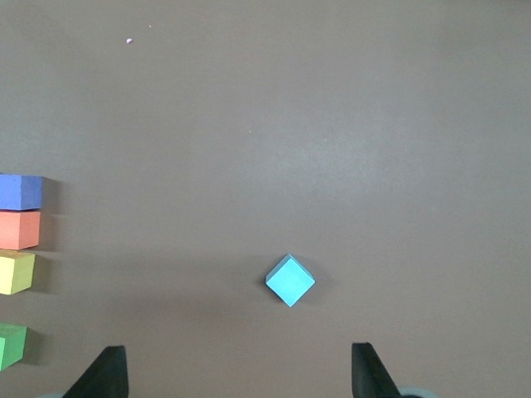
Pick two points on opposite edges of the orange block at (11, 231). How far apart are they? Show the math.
Real size ≈ 6.4 cm
Edge pixels: (11, 249), (12, 211)
Size in the image = √((12 - 11)² + (249 - 211)²) = 38 px
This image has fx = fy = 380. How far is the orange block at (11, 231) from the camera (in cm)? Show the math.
Distance = focal length × real size / size in the image = 380 × 6.4 / 38 = 64.0 cm
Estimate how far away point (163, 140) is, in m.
0.689
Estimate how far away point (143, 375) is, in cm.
70.6
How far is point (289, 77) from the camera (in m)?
0.685
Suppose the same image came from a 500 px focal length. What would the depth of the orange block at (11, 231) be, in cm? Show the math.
Distance = focal length × real size / size in the image = 500 × 6.4 / 38 = 84.2 cm
